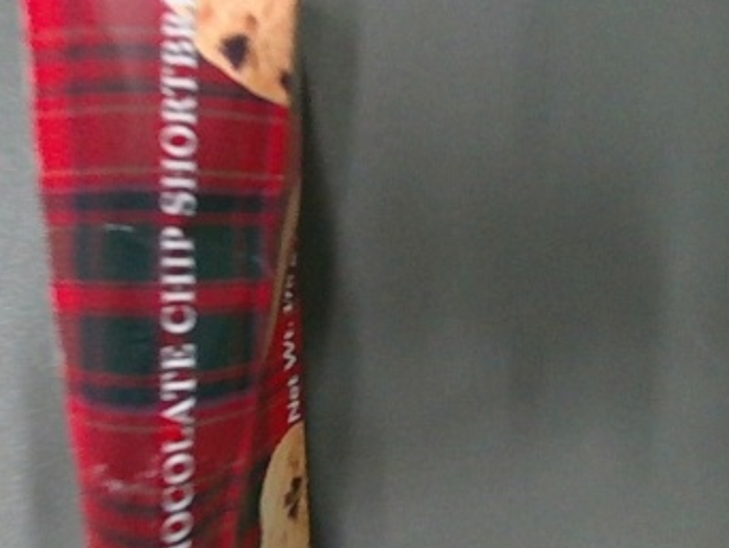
Looking at this photo, what's the depth of the red cookie box at (190, 331)?
around 4.9 inches
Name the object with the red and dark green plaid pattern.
A package of chocolate chip shortbread
The point at (565, 65) is how far from the camera?
around 8.5 inches
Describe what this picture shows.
A red tartan-patterned package of chocolate chip shortbread stands on its end against a plain grey surface, seen close up and slightly blurry.
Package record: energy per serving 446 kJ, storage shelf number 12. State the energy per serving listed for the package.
The package's listed energy per serving is 446 kJ.
How far apart are the red cookie box at (190, 331) and the point at (565, 65) in real space, point to point?
around 5.4 inches
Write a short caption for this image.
Tartan shortbread package on grey
